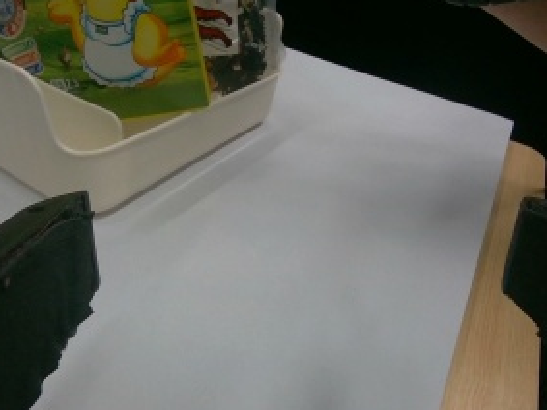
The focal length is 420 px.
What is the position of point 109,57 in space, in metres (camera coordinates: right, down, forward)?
(-0.099, -0.089, 0.247)

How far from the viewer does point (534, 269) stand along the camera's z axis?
0.245 feet

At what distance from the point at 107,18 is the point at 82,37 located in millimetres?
20

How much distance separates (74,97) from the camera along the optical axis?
237 millimetres

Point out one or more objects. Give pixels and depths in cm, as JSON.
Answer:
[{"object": "tray", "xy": [43, 128], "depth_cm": 20.8}]

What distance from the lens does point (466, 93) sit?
661 millimetres

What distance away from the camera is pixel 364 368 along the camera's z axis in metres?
0.20

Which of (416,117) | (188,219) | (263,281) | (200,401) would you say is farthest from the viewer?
(416,117)

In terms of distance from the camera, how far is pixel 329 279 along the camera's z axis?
0.806 ft

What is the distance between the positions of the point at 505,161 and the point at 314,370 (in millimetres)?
333

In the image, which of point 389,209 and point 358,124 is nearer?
point 389,209

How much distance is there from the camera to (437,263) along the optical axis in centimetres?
27.3

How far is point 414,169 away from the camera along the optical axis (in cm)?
36.8

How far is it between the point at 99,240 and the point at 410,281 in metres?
0.18

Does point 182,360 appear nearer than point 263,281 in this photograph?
Yes

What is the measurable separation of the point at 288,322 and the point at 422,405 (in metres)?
0.07

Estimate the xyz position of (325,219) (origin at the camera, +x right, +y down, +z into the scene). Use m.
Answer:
(0.035, 0.010, 0.289)

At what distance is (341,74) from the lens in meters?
0.54
